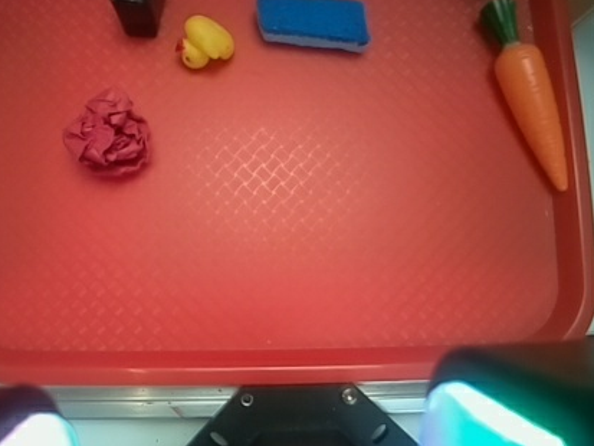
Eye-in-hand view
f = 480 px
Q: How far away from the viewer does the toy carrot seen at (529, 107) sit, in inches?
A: Somewhere near 12.1 in.
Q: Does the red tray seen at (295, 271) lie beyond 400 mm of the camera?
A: No
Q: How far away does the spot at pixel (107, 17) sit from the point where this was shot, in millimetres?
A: 306 mm, roughly.
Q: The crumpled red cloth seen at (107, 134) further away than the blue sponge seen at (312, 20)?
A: No
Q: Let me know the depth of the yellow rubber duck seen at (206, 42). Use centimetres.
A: 28.5 cm, roughly.
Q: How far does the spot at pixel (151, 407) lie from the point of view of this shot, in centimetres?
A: 27.3 cm, roughly.
